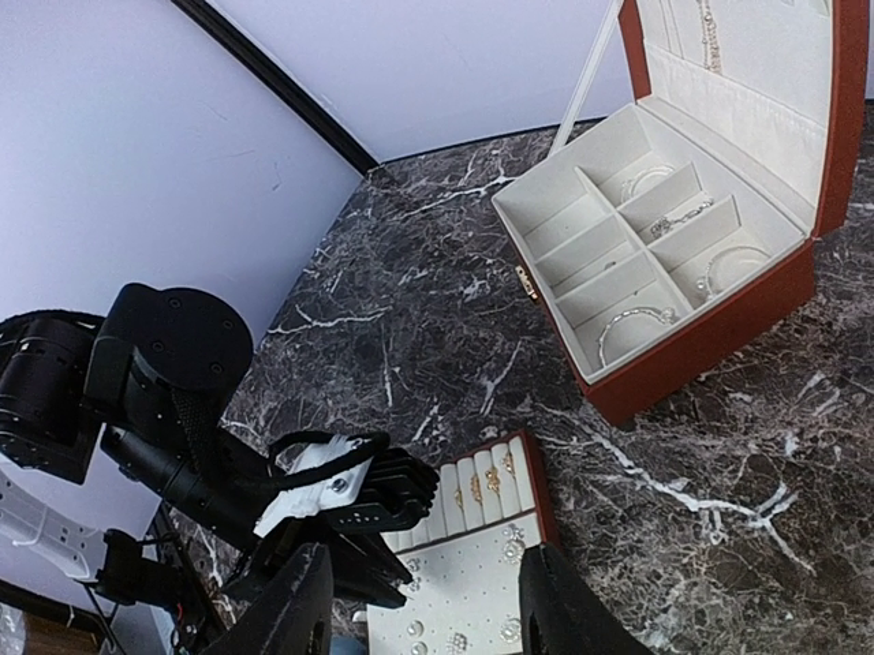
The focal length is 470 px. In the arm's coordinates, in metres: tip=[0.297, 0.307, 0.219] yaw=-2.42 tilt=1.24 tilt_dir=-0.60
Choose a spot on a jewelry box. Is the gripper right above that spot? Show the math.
Jewelry box: at (489, 515)
Spot straight below the gripper: (639, 605)
Gap right in the picture ≈ -0.086 m
Gap up in the picture ≈ 0.077 m
Picture right, in the arm's axes = (cos(yaw), sin(yaw)) = (cos(-2.42), sin(-2.42)) = (-0.751, -0.661)
Picture up, in the arm's axes = (-sin(yaw), cos(yaw)) = (0.661, -0.751)
Move = gap right × picture right + gap up × picture up = -0.086 × (-0.751, -0.661) + 0.077 × (0.661, -0.751) = (0.115, -0.001) m
Target = tip + move = (0.297, 0.307) + (0.115, -0.001) = (0.412, 0.306) m
Distance to move = √(0.115² + (-0.001)²) = 0.115 m
Lined up (within 0.02 m)? 0.115 ≥ 0.02, so no
